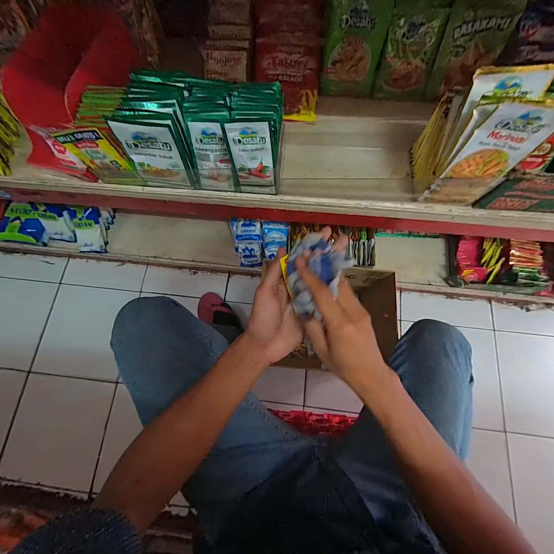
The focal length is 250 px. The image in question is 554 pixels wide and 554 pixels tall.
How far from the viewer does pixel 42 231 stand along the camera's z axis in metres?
0.837

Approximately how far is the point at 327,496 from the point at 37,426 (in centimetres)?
99.4

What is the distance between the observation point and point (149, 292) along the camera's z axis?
875 millimetres

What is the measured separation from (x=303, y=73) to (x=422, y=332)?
0.543 meters

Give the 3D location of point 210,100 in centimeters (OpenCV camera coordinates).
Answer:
(-9.3, -24.6, 34.8)

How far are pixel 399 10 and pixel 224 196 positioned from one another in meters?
0.399

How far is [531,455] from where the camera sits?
838mm

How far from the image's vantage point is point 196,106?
1.140 feet

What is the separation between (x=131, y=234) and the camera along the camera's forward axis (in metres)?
0.864

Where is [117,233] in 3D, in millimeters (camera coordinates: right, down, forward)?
(-560, -151, 874)

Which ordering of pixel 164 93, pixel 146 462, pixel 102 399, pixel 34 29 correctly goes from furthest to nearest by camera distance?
pixel 102 399, pixel 34 29, pixel 164 93, pixel 146 462

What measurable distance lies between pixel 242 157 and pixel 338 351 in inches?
11.10

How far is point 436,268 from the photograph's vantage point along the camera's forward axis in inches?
31.79

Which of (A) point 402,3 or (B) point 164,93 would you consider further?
(A) point 402,3

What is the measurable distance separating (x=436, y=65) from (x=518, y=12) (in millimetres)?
108

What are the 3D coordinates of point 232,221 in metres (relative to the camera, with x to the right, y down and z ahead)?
(-0.138, -0.172, 0.780)

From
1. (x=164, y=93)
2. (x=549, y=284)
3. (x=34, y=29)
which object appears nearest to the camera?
(x=164, y=93)

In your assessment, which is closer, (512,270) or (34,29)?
(34,29)

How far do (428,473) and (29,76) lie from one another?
775 mm

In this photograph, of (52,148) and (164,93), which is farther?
(52,148)

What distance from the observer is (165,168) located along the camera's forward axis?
0.378m

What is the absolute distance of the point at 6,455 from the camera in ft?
2.518

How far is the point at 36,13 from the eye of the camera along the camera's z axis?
388 millimetres
